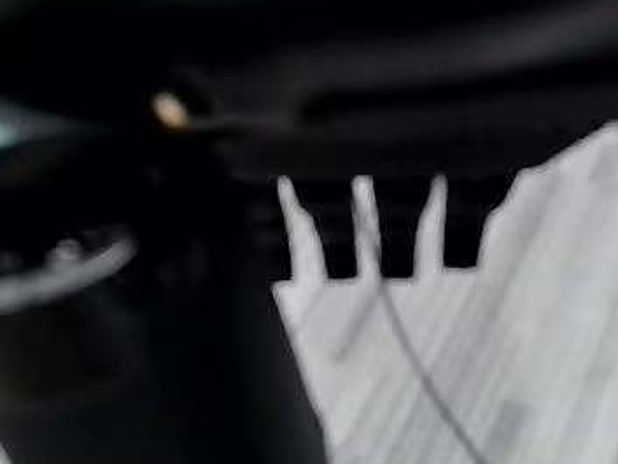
The camera sees the surface at (366, 333) at a depth of seven hundred five millimetres.
The camera is separated from the surface at (375, 186) by one hundred fifteen millimetres.
Relative to the camera, the surface at (561, 457) sits at a depth of five hundred sixty-nine millimetres.
The straight-line distance between the surface at (91, 375) and the surface at (301, 144) is thirty-nine millimetres.
The depth of the surface at (599, 328) minus the depth of the surface at (301, 144) comes out to five hundred sixty-nine millimetres.
